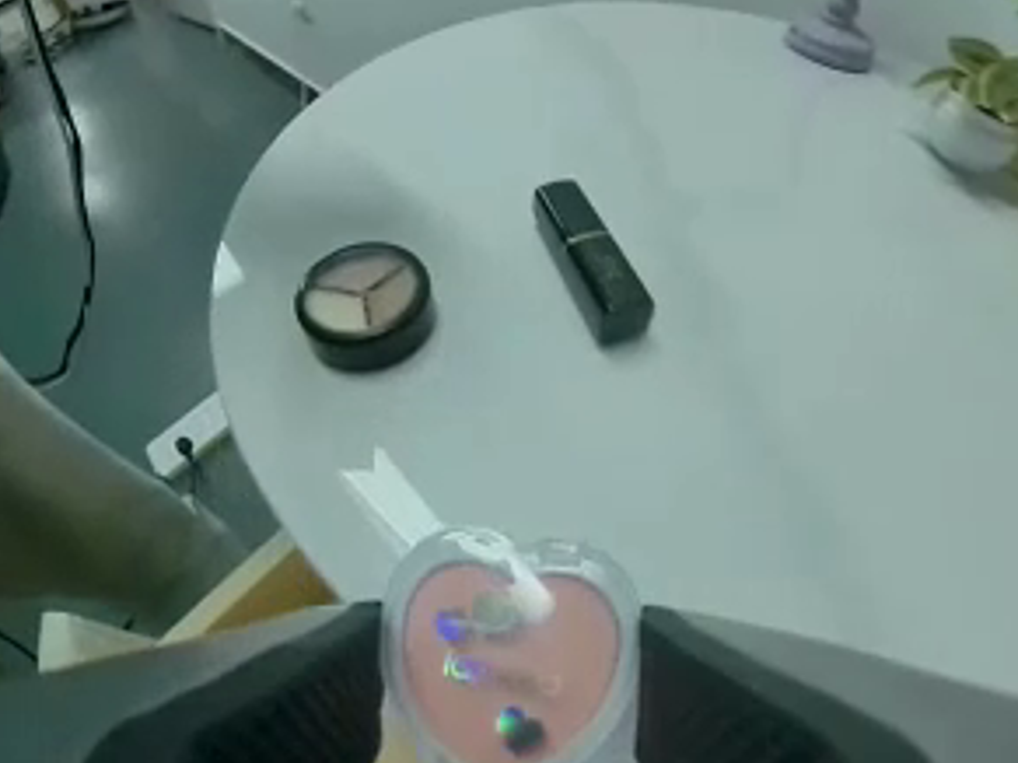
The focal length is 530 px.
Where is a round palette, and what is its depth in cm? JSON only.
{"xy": [362, 299], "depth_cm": 18.7}
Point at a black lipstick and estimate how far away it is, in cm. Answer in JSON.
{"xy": [592, 260], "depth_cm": 19.2}
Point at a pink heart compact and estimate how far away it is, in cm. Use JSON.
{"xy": [509, 677], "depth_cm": 10.1}
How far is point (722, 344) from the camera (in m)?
0.196
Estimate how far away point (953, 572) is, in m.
0.141
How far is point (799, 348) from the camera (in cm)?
19.4
